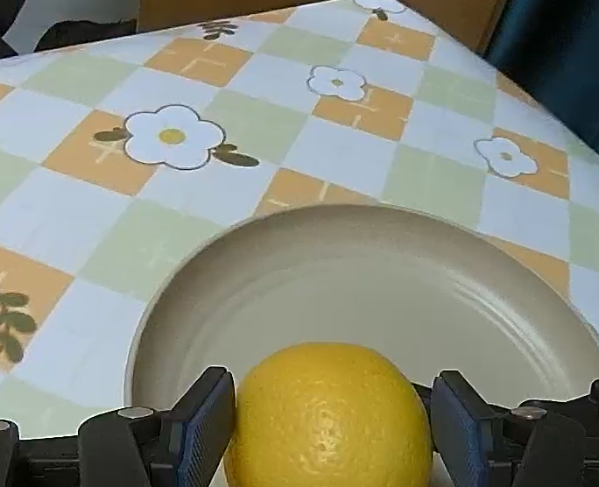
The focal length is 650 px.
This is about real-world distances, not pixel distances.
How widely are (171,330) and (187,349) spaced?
10 millimetres

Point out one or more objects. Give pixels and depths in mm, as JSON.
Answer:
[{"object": "round cream plate", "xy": [387, 267], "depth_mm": 279}, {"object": "pitted rind", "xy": [330, 408], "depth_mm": 143}, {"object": "counter", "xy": [10, 197], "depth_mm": 277}]

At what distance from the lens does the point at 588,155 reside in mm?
401

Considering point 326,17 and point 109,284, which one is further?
point 326,17

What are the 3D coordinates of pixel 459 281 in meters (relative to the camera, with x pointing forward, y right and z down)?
(0.278, 0.068, 0.017)

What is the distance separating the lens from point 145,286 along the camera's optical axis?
0.851 ft

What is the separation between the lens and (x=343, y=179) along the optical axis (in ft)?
1.081

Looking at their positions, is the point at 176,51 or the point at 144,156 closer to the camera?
the point at 144,156

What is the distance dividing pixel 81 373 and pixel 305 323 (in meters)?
0.087

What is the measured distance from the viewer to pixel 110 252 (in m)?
0.268

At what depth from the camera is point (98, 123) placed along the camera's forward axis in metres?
0.325

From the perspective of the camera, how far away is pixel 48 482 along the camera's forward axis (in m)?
0.094

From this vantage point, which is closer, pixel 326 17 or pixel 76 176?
pixel 76 176

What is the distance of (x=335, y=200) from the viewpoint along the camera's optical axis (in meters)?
0.318

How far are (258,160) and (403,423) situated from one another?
0.205 m

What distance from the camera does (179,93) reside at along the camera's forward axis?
35.5 centimetres

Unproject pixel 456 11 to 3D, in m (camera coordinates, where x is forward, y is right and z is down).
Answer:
(0.525, 0.132, -0.197)

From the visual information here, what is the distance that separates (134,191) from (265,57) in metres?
0.151
